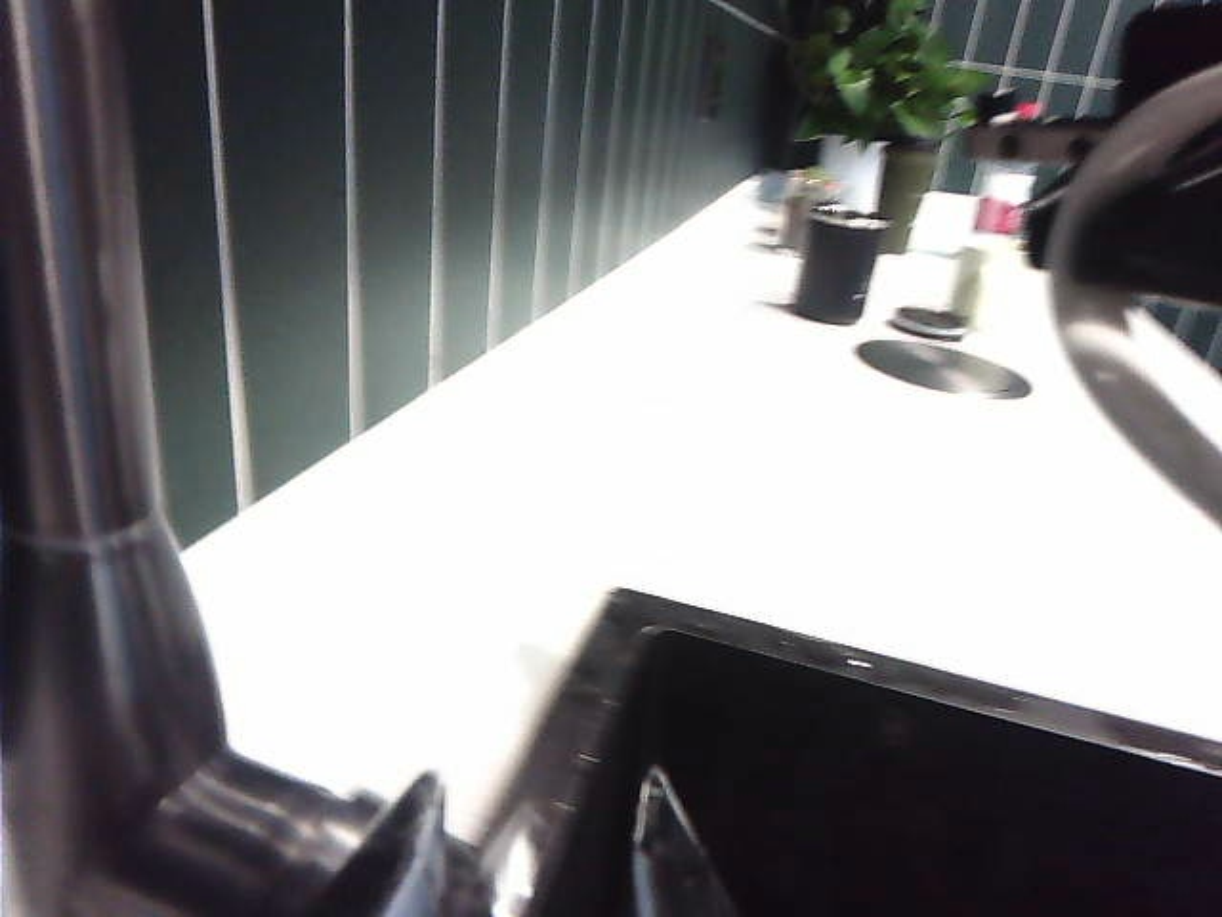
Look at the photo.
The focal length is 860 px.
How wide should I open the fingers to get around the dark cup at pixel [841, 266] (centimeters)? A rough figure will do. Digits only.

7

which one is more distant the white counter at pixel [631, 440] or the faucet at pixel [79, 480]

white counter

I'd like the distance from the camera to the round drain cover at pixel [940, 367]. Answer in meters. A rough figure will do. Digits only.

0.80

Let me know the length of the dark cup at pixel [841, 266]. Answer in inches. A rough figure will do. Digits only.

5

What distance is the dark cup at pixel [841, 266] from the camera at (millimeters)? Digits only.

877

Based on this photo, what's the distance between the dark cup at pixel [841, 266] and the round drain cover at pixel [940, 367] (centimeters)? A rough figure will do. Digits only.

15

